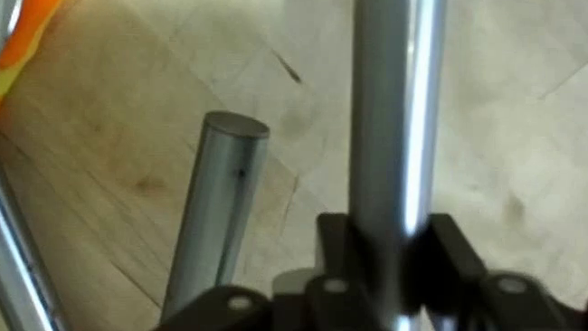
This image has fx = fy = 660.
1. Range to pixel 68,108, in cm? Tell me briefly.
Pixel 68,108 sits about 21.1cm away.
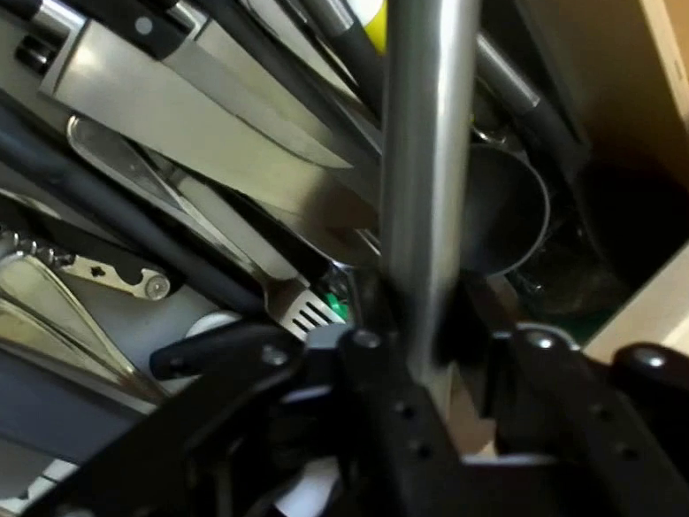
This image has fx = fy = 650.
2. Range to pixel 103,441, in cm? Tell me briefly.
Pixel 103,441 sits about 35.5cm away.
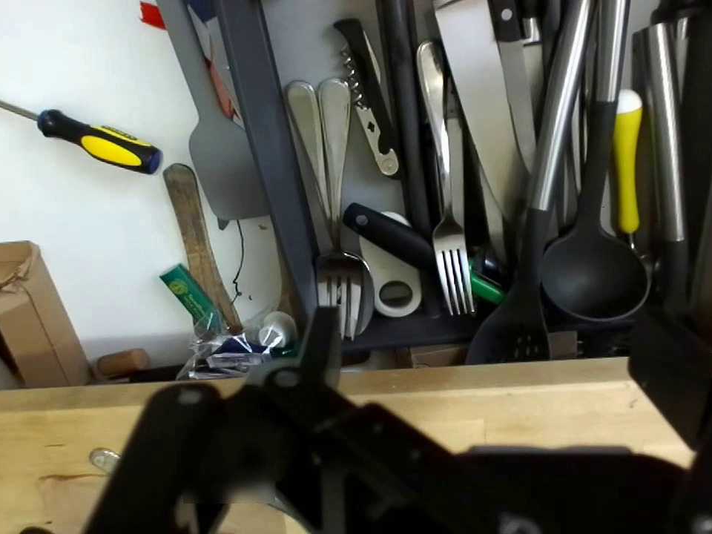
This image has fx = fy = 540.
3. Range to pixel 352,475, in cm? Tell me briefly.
Pixel 352,475 sits about 9.1cm away.
